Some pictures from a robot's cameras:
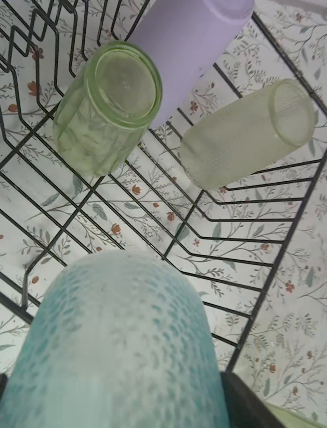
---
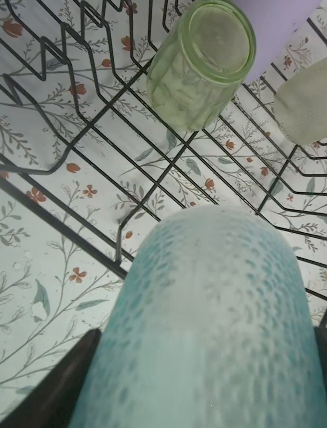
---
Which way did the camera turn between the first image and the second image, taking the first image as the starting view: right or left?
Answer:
left
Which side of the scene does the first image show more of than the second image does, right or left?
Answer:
right
